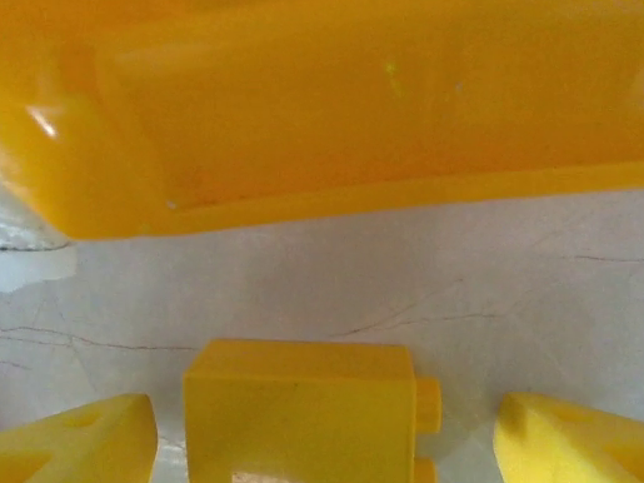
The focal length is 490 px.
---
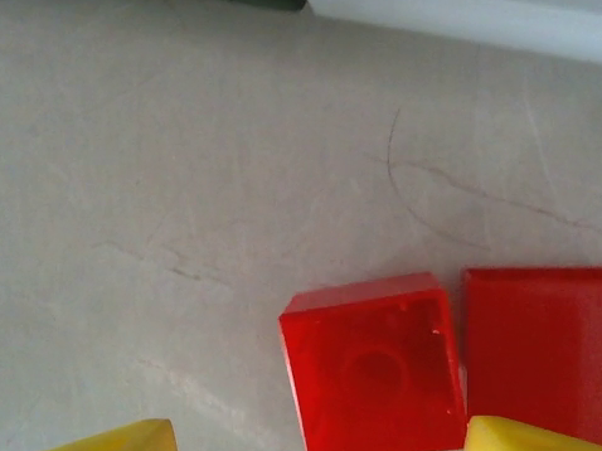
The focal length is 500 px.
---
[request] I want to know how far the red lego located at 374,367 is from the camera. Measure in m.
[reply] about 0.094 m
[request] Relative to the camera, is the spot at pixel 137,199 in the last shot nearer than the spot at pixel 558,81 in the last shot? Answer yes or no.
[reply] no
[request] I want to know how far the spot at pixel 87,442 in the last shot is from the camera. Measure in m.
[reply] about 0.079 m
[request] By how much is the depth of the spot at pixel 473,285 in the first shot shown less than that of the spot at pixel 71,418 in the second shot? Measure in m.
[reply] 0.050 m
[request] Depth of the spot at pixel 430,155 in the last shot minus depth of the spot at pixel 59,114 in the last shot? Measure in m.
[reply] about -0.020 m
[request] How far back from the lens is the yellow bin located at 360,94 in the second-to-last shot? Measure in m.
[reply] about 0.044 m
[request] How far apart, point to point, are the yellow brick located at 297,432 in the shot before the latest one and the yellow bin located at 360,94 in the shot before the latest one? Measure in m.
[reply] about 0.058 m
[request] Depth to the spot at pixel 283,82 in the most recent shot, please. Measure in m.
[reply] about 0.116 m
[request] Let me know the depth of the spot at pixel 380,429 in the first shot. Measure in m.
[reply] about 0.080 m
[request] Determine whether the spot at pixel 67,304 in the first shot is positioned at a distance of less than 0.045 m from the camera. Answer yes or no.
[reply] no
